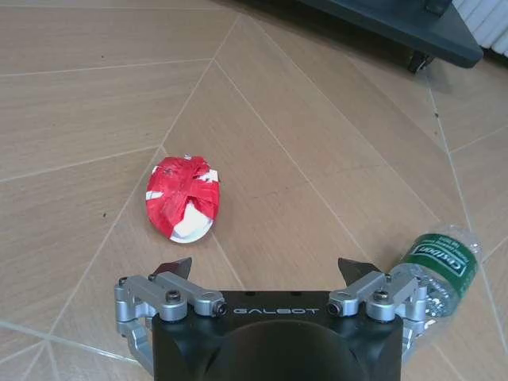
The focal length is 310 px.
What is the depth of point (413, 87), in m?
0.611
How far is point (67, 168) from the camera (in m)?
0.292
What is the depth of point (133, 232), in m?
0.275
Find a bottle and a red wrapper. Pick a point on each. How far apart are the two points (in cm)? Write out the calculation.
Bottle: pixel (438, 266), depth ≈ 27.9 cm
Red wrapper: pixel (183, 198), depth ≈ 27.1 cm
Offset across the image ≈ 23.5 cm
Depth offset = 27.9 - 27.1 = 0.8 cm
Distance = sqrt(offset across the image^2 + depth offset^2) = sqrt(23.5^2 + 0.8^2) = 23.5 cm
